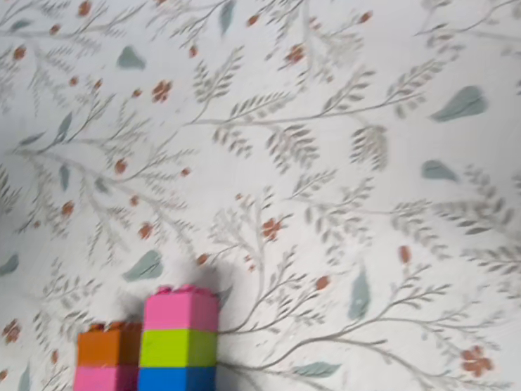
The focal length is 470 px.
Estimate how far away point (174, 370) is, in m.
0.264
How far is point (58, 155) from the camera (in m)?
0.375
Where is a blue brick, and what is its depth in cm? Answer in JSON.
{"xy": [166, 386], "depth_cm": 26.3}
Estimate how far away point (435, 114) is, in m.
0.278
